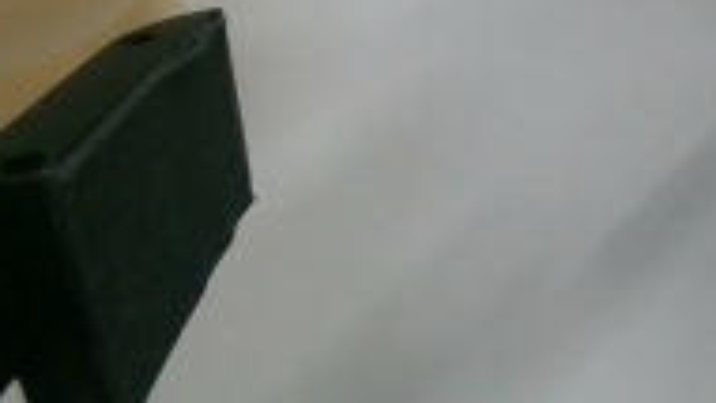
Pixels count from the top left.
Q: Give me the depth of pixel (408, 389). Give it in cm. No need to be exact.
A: About 20 cm.
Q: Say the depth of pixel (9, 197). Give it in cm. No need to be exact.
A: About 7 cm.
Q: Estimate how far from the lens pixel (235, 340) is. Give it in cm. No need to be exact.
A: About 20 cm.
